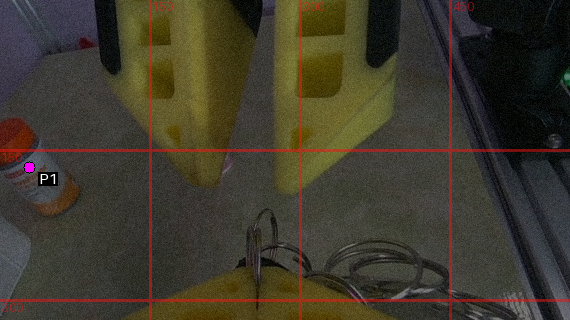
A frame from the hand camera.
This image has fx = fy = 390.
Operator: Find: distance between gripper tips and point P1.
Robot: approx 37.8 centimetres
